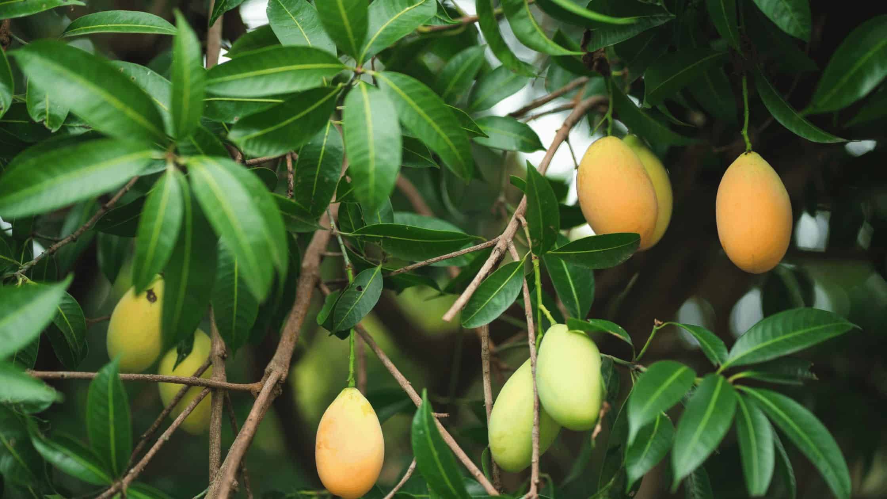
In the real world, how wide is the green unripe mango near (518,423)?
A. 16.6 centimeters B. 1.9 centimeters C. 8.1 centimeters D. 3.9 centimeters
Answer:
D
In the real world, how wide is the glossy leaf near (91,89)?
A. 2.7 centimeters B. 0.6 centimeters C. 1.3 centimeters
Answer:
A
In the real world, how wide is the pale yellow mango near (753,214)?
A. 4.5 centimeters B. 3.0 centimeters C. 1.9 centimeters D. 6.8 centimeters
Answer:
A
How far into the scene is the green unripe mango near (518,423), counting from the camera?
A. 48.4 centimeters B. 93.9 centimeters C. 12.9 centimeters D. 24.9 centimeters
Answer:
A
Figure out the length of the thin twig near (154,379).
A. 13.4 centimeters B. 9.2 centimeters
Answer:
A
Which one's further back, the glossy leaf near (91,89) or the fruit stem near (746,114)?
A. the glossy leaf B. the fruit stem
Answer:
B
